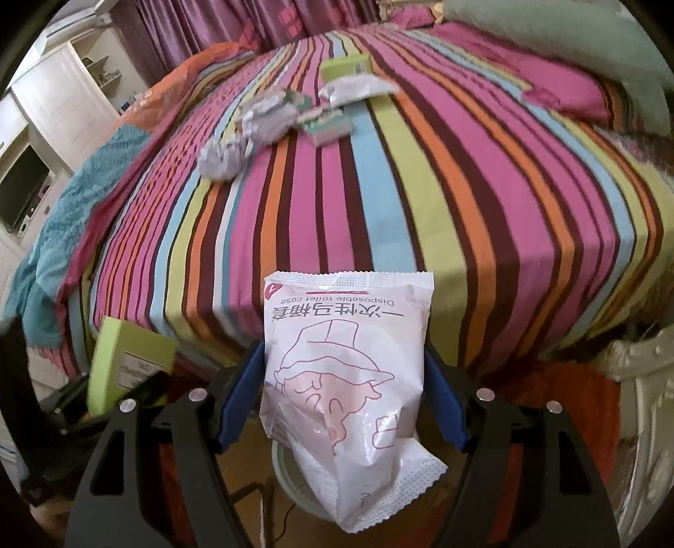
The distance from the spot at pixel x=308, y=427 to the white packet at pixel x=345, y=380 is 2.0 centimetres.
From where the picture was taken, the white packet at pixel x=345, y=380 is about 7.7 centimetres away.
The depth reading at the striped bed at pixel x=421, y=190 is 20.4 centimetres.
